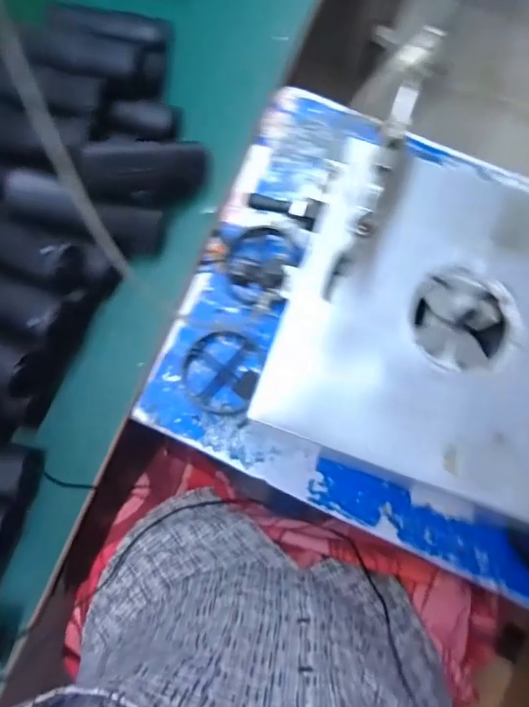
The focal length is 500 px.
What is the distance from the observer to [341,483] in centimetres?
58.1

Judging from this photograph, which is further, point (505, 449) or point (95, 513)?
point (95, 513)

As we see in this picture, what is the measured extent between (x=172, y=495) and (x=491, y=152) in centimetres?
169.7

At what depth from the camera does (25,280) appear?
0.500 meters

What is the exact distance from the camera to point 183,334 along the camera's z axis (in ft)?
1.997

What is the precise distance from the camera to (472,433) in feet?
1.446

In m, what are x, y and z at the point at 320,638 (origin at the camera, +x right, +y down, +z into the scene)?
(0.045, 0.229, 0.419)

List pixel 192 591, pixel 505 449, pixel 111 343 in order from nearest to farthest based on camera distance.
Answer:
1. pixel 505 449
2. pixel 192 591
3. pixel 111 343

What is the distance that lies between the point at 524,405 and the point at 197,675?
0.337 metres

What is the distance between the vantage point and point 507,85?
1658 millimetres

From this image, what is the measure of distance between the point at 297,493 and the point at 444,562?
175 millimetres

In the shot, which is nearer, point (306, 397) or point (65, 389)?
point (306, 397)

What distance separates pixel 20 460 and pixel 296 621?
31.2cm

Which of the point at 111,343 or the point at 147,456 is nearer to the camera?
the point at 111,343

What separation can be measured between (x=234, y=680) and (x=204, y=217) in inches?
19.13

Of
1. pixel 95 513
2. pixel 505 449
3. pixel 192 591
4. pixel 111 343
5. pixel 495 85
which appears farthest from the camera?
pixel 495 85

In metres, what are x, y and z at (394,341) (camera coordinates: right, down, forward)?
(0.117, -0.012, 0.456)

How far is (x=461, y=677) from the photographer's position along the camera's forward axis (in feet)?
1.901

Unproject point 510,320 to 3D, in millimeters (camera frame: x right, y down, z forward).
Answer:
(227, -32, 466)

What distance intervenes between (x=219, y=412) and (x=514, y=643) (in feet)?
2.454

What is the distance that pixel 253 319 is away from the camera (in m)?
0.624

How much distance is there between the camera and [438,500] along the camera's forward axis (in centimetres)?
57.4

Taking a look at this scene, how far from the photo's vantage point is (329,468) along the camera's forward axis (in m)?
0.586
